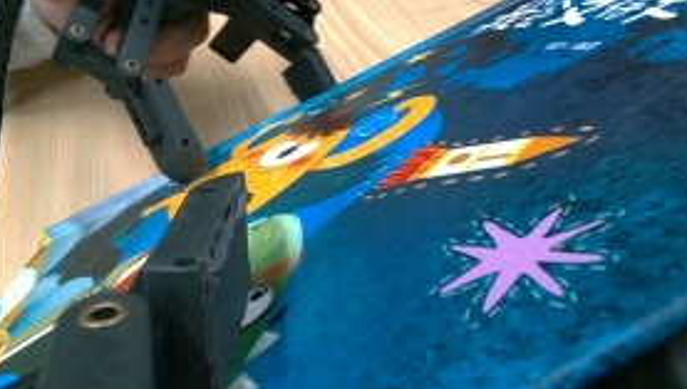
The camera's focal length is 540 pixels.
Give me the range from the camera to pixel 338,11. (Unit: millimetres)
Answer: Depth: 413 millimetres.
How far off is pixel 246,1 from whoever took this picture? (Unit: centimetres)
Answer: 25.5 centimetres or so.
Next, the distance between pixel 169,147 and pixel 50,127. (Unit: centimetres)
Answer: Best guess: 15.3 centimetres.
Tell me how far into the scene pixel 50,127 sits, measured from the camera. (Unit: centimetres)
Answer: About 31.3 centimetres.
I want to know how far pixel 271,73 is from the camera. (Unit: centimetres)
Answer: Maybe 35.3 centimetres.
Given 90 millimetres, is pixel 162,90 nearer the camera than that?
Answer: no
